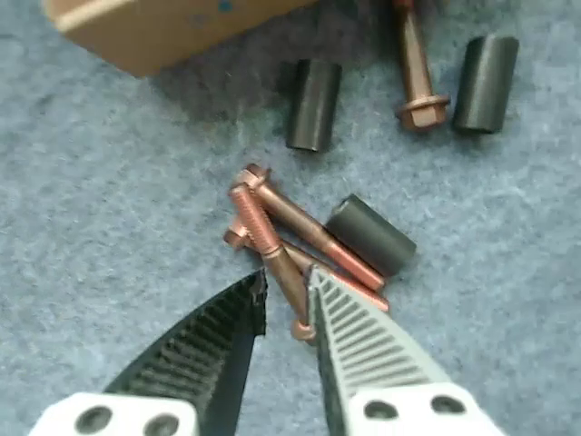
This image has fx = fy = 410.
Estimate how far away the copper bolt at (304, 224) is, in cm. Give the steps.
True size ≈ 7.2 cm
Edge pixels: (245, 168), (374, 290)
Size in pixels = √((374 - 245)² + (290 - 168)²) = 178 px
Depth = focal length · true size / size in pixels = 410 · 7.2 / 178 = 16.6 cm
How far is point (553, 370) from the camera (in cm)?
17.0
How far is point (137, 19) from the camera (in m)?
0.126
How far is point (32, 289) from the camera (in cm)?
19.3
